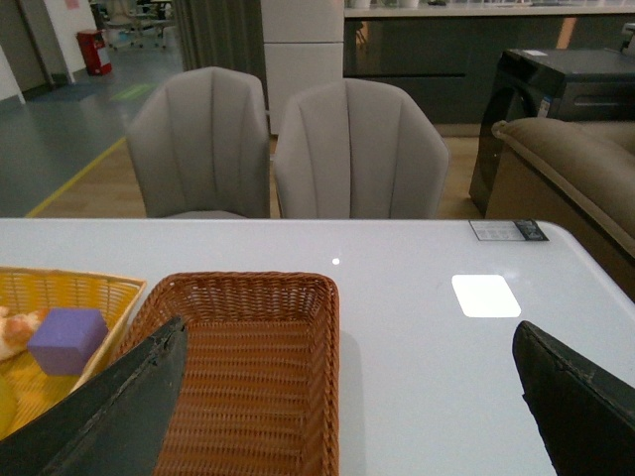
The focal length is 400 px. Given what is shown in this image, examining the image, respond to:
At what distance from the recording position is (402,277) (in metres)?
0.67

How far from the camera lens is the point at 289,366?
47.9 centimetres

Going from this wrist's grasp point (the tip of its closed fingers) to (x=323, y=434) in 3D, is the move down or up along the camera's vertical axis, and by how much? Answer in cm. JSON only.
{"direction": "down", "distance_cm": 15.0}

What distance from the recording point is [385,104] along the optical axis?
1.02m

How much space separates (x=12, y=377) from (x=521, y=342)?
588mm

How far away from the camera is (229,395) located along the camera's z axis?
1.471 feet

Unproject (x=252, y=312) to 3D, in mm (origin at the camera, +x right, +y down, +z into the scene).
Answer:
(-90, 96, 544)

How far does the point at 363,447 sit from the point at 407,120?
833 millimetres

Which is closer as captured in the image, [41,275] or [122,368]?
[122,368]

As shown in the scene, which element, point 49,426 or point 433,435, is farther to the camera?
point 433,435

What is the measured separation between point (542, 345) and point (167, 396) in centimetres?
8.5

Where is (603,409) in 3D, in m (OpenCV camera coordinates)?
(0.052, 0.030, 0.071)

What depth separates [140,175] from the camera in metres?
1.24

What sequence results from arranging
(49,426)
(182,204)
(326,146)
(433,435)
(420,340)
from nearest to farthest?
1. (49,426)
2. (433,435)
3. (420,340)
4. (326,146)
5. (182,204)

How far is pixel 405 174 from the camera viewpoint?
106.1 centimetres

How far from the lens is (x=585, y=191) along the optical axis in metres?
1.08

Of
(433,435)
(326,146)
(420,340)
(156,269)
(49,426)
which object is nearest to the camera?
(49,426)

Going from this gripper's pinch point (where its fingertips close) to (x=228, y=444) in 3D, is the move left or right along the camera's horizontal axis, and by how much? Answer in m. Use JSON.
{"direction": "left", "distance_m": 0.099}

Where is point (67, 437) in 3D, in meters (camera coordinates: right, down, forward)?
(-0.039, 0.031, 0.061)

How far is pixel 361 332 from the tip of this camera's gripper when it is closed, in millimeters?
456

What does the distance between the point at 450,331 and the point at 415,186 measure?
58.0 centimetres

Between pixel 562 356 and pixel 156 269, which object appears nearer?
pixel 562 356

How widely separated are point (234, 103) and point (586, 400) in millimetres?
1187

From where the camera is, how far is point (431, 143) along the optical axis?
101.3 centimetres

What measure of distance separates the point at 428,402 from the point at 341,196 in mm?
718

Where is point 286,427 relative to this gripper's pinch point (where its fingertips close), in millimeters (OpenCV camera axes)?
(-41, 174, 316)

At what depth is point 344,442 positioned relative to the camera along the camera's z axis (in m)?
0.41
